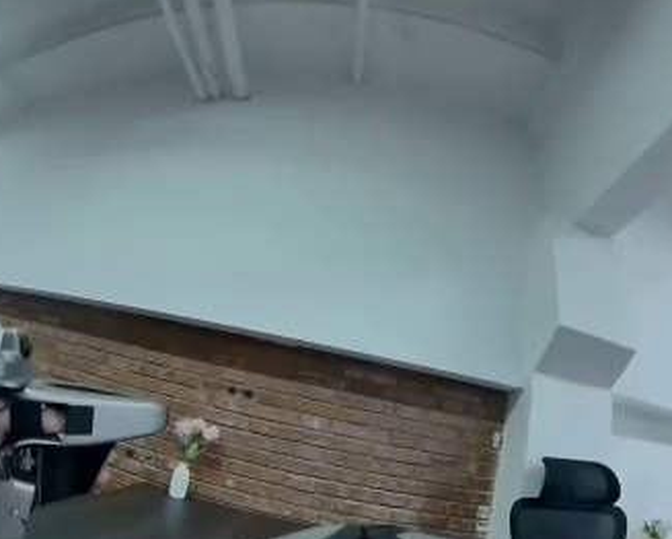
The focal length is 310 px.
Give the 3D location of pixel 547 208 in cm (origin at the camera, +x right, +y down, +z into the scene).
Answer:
(104.9, -36.8, 142.4)

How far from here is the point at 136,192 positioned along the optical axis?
1495 millimetres

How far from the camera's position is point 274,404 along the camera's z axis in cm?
112.7

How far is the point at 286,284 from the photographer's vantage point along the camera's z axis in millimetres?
1228

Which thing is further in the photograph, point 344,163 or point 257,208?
point 344,163

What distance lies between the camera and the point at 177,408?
3.655 feet

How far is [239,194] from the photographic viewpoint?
4.788 ft

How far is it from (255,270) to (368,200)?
23.19 inches

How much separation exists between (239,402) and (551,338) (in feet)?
4.035

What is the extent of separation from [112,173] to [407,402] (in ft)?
6.257

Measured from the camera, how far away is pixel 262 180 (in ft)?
4.931

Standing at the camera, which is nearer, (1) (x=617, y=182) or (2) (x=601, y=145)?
(1) (x=617, y=182)

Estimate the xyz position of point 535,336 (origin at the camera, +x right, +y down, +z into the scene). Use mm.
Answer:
(780, 221, 1052)

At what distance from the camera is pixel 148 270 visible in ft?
4.167

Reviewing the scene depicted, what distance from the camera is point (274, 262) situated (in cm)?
127.7

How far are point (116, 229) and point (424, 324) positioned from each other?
4.808 ft

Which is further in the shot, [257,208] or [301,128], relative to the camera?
[301,128]

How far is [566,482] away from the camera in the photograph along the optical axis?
2.213ft

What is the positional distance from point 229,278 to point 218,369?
370 mm

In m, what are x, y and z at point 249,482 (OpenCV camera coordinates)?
(-0.354, 0.778, 0.968)

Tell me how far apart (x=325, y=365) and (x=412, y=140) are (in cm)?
125.6
